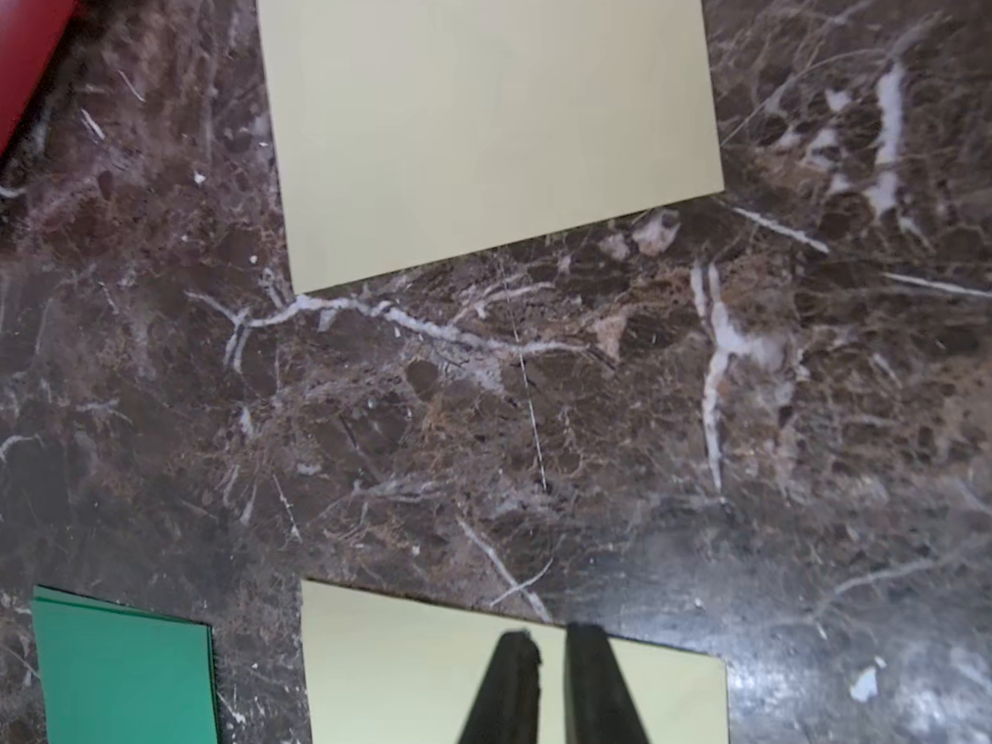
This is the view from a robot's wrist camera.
**Compute the displacement from the fingertips to the green paper @ (x=128, y=685) in the end-effector frame.
A: 260 mm right; 228 mm up; 141 mm forward
B: 260 mm left; 228 mm down; 141 mm forward
C: 260 mm left; 228 mm up; 141 mm forward
D: 260 mm right; 228 mm down; 141 mm forward**
B: 260 mm left; 228 mm down; 141 mm forward

